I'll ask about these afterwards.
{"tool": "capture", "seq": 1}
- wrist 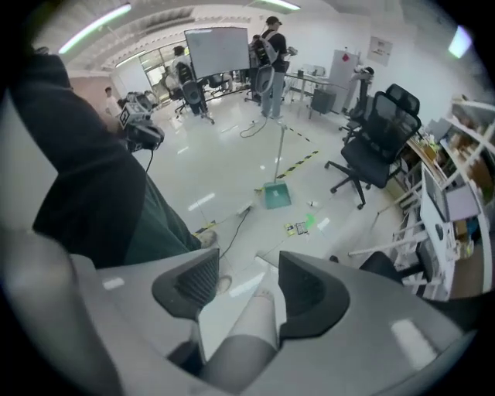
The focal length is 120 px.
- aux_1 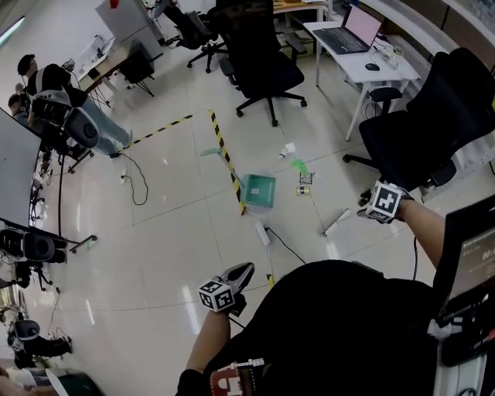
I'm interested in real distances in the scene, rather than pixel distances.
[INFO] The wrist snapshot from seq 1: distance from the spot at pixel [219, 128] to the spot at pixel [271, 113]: 1.10m
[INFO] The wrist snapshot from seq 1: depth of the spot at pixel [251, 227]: 1.02m
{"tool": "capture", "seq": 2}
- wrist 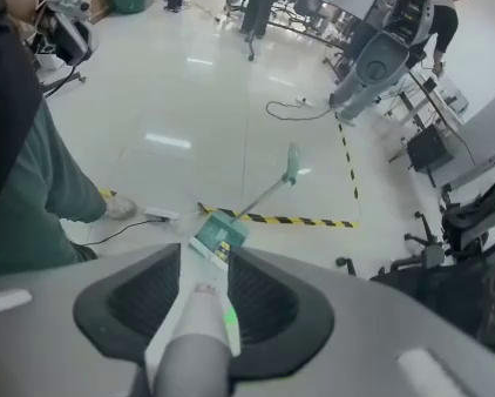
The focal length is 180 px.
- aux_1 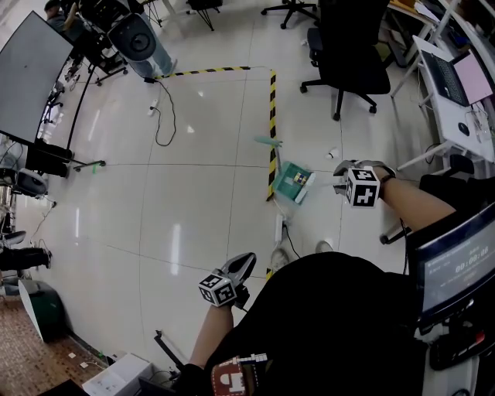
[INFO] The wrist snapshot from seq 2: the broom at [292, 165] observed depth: 0.43m
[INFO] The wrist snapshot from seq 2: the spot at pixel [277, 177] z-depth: 1.23m
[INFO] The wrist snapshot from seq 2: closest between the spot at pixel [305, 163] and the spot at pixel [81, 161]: The spot at pixel [81, 161]
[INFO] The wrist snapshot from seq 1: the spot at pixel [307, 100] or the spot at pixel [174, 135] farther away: The spot at pixel [307, 100]
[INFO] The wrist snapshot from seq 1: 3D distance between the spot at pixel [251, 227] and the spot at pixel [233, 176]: 0.61m
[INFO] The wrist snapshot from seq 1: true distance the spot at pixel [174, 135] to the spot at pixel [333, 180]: 2.83m
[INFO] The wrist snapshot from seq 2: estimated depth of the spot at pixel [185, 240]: 0.92m
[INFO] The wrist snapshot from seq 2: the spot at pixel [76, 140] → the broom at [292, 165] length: 1.37m
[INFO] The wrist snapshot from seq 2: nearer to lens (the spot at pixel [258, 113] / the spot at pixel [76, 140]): The spot at pixel [76, 140]
